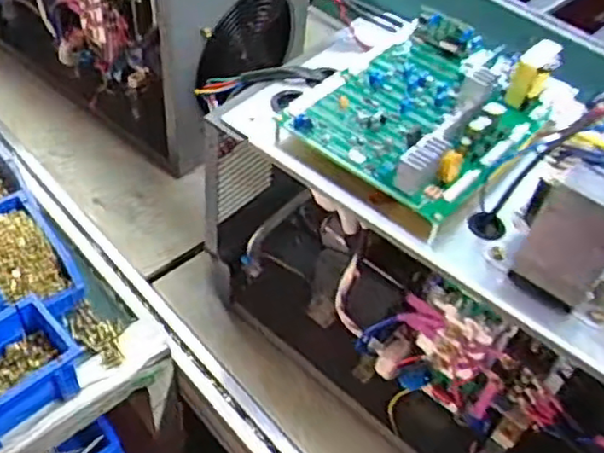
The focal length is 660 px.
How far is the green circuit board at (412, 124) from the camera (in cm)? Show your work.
Edge pixels: (366, 182), (510, 52)
Real size ≈ 17.9 cm
Size in pixels = √((510 − 366)² + (182 − 52)²) = 194 px
Depth = focal length × real size ÷ size in pixels = 660 × 17.9 ÷ 194 = 60.9 cm
